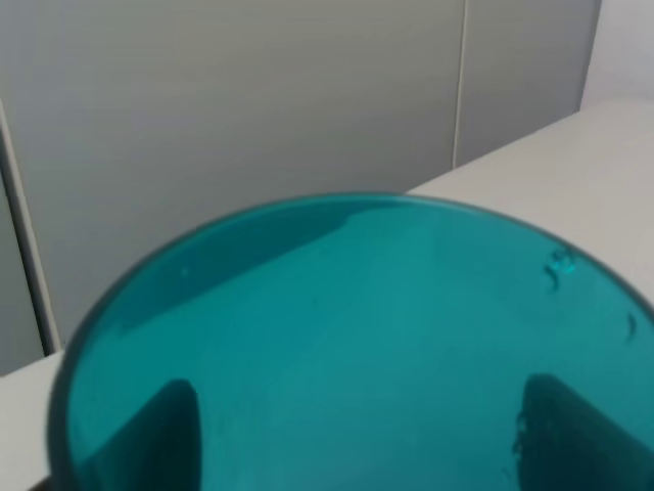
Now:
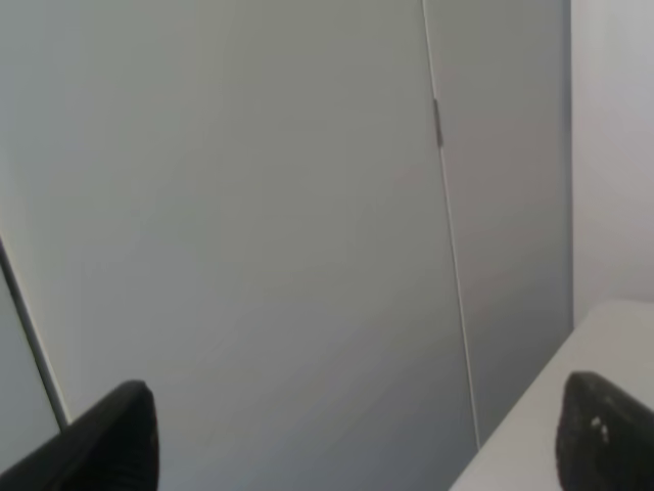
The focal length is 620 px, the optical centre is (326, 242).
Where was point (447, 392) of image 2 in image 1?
[439, 153]
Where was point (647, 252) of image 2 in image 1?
out of view
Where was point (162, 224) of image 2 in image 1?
out of view
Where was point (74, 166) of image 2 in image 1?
out of view
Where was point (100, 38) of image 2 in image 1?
out of view
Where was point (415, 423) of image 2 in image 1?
[398, 174]
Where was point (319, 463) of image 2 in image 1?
[287, 167]
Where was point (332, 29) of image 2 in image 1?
out of view
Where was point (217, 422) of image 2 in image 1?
[173, 47]
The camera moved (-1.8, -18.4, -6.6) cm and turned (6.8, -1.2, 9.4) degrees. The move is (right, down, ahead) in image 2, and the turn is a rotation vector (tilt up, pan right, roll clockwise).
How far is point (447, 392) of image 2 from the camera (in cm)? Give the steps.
Same point in image 1: (439, 153)
Lens distortion: small
Without the rotation = (439, 153) rotated by (-6.8, 1.2, -9.4) degrees = (441, 209)
Disparity in y = 209 − 392 = -183 px
Pixels from centre = 209 − 242 = -33 px
Depth = (focal length × move down − pixels from centre × move ahead) ÷ disparity = (620 × (-18.4) − (-33) × (-6.6)) ÷ (-183) = (-11408 − 217.8) ÷ (-183) = -11625.8 ÷ (-183) = 63.5 cm
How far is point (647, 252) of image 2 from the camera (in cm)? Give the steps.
Same point in image 1: out of view, so can't triangulate
Depth ≈ 69.2 cm
